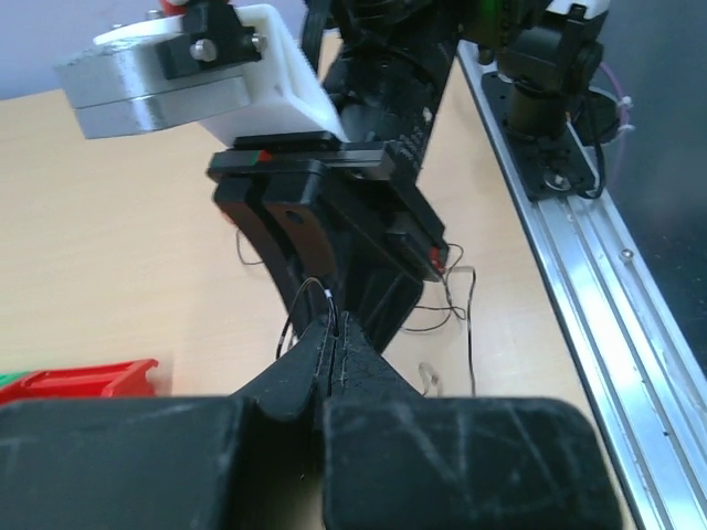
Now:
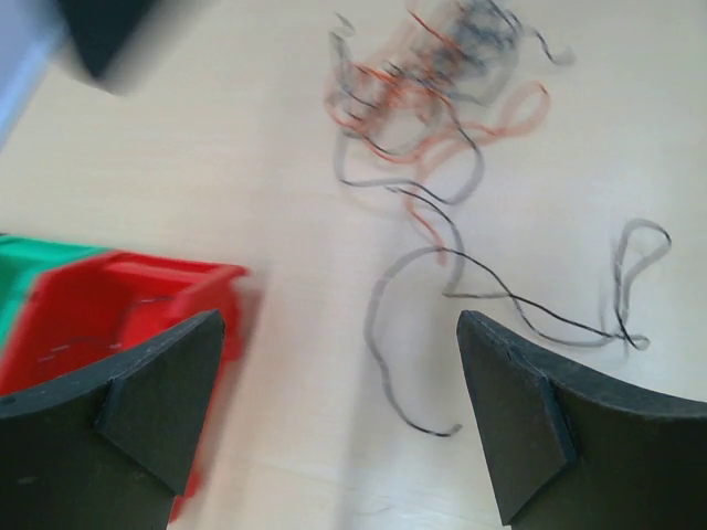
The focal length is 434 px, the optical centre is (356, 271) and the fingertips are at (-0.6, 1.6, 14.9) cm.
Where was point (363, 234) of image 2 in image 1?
[267, 300]
